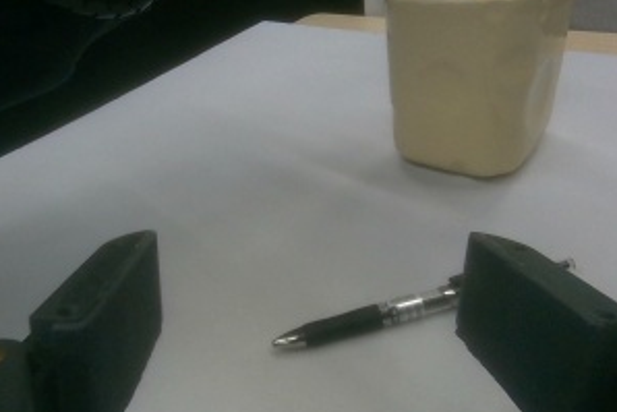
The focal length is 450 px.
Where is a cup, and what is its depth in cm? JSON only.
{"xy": [477, 73], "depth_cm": 23.7}
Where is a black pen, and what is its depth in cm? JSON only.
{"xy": [369, 317], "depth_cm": 21.5}
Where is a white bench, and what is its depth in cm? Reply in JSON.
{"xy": [245, 154], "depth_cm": 37.3}
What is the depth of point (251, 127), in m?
0.407
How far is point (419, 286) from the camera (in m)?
0.234
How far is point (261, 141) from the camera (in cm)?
38.3
